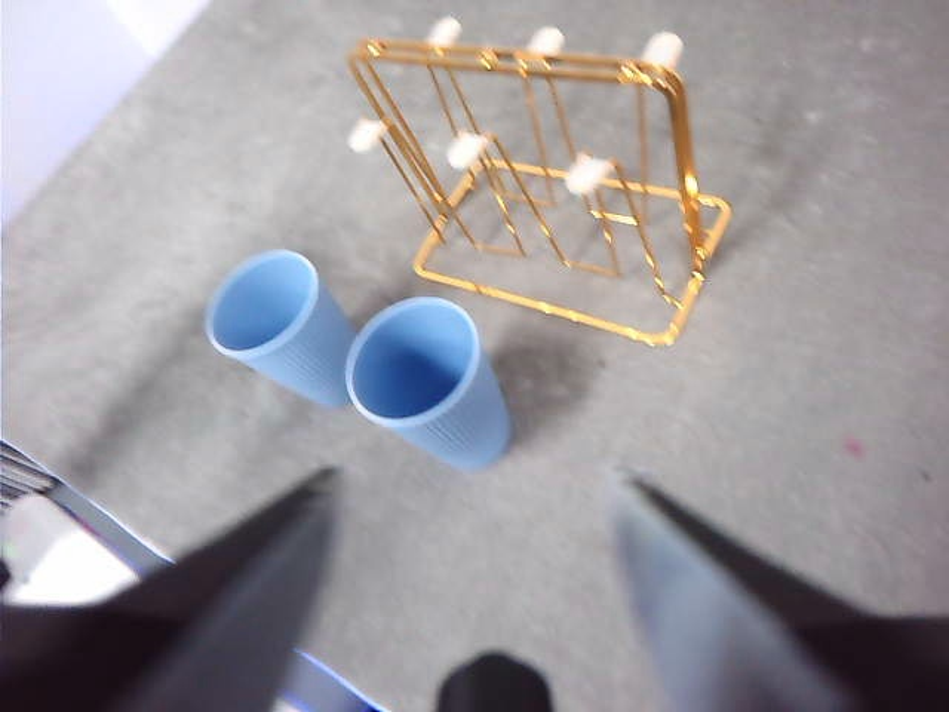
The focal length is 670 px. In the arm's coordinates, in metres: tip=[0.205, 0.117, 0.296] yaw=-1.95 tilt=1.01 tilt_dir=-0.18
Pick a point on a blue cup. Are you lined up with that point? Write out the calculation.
Blue cup: at (420, 374)
Where the gripper would land if lowered straight down: (639, 695)
Error right in the image ≈ -0.115 m
Error up in the image ≈ 0.189 m
Image right, in the arm's axes = (cos(yaw), sin(yaw)) = (cos(-1.95), sin(-1.95)) = (-0.370, -0.929)
Image up, in the arm's axes = (-sin(yaw), cos(yaw)) = (0.929, -0.370)
Move = error right × image right + error up × image up = -0.115 × (-0.370, -0.929) + 0.189 × (0.929, -0.370) = (0.218, 0.037) m
Target = tip + move = (0.205, 0.117) + (0.218, 0.037) = (0.423, 0.154) m
Distance to move = √(0.218² + 0.037²) = 0.221 m
Lined up (within 0.02 m)? 0.221 ≥ 0.02, so no
